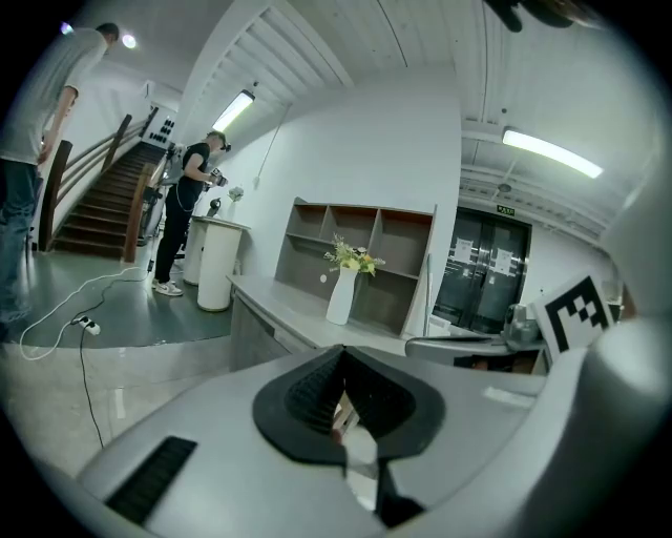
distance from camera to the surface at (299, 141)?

51.1 in

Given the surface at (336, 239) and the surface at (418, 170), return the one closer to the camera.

The surface at (336, 239)

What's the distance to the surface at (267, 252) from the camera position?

52.9 in

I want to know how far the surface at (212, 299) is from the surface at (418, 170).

67.6 in

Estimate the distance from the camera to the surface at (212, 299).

43.1 in

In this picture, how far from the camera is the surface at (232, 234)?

44.7 in

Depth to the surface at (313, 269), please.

40.9 in

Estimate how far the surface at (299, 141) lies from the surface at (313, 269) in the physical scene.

51.6 in

